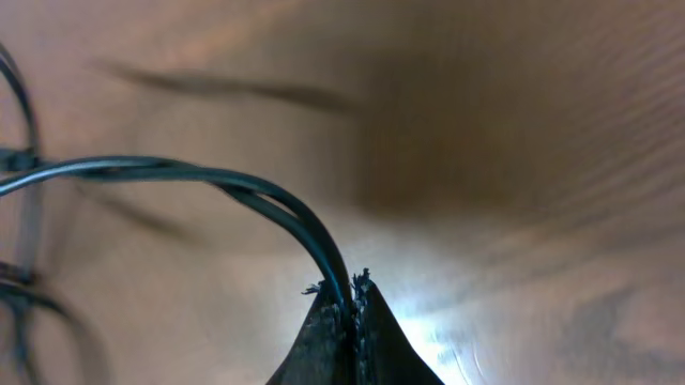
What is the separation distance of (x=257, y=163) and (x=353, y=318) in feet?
0.363

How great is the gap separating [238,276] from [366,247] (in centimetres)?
6.7

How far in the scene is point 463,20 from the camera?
6.01 inches

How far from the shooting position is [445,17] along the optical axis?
0.505ft

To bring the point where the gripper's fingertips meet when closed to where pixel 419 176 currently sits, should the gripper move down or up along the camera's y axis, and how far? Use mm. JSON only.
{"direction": "up", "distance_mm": 41}

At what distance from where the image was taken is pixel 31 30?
0.191 meters

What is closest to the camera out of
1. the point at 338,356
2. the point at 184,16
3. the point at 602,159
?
the point at 338,356

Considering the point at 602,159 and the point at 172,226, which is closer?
the point at 602,159

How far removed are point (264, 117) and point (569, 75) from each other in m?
0.137

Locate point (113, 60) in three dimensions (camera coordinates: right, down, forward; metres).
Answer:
(-0.120, -0.070, 0.183)

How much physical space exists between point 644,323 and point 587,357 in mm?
27

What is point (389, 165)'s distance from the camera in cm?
16.0

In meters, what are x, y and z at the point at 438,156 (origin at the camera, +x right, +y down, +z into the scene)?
(0.045, -0.015, 0.156)

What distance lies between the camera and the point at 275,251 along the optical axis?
0.171 meters

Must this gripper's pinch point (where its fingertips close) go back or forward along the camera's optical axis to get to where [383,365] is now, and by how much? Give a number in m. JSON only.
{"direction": "back", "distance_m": 0.038}

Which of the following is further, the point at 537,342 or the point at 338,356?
the point at 537,342

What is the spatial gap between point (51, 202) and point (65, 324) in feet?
0.228

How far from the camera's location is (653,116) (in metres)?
0.141

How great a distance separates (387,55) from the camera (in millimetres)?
159

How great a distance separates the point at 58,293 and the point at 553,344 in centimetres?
25.7

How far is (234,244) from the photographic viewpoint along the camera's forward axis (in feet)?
0.574

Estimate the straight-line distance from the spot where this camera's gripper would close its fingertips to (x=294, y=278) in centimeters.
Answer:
7.9

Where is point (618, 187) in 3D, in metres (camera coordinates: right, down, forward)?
(0.117, -0.001, 0.145)

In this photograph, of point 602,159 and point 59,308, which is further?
point 59,308

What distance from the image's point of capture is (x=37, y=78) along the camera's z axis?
0.628ft

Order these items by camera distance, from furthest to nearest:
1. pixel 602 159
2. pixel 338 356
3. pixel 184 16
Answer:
pixel 184 16 → pixel 602 159 → pixel 338 356

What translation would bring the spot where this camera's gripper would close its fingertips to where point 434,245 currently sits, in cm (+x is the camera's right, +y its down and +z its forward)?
(4.3, -1.0, 6.3)
